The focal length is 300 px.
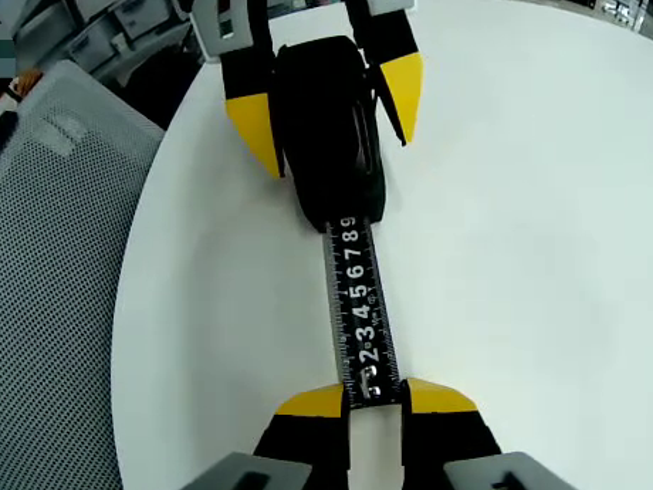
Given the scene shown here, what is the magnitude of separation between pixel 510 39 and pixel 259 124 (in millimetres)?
336

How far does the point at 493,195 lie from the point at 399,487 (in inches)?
6.53

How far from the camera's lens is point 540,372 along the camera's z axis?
10.6 cm

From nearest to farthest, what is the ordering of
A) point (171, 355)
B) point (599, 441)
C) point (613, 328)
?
point (599, 441) → point (613, 328) → point (171, 355)

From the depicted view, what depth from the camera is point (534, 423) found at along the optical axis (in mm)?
95

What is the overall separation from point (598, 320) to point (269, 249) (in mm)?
190

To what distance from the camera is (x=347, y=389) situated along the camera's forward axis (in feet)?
0.355

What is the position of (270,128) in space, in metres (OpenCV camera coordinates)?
(-0.028, -0.055, 0.134)

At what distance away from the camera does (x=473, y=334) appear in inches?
4.88

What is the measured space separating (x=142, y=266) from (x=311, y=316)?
13.7 cm

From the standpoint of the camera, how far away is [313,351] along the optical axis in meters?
0.139

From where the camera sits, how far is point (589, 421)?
0.278ft

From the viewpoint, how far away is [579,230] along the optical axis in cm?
13.1

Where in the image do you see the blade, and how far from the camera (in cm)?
[361, 297], 13.5 cm

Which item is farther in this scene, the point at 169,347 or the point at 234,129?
the point at 234,129

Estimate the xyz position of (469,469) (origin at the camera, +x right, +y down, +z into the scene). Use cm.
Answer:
(2.9, 5.1, 4.8)

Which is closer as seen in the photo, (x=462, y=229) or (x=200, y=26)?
(x=200, y=26)

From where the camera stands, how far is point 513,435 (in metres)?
0.096
